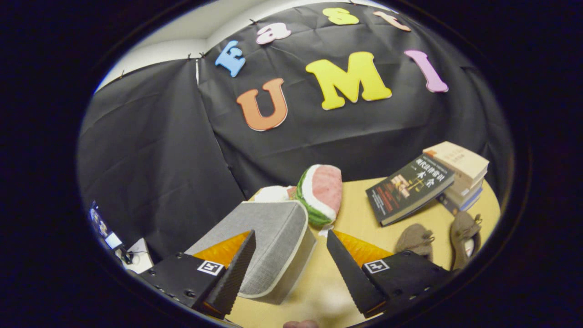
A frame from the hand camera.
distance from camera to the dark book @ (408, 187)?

Roughly 334 mm.

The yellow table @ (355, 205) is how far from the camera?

Roughly 474 mm.

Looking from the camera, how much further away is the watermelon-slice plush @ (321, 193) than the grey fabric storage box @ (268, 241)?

Roughly 196 mm.

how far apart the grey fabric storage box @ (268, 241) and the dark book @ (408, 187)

Roughly 404 mm.

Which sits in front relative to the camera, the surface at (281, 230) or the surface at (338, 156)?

The surface at (281, 230).

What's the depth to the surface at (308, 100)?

Roughly 665 mm.

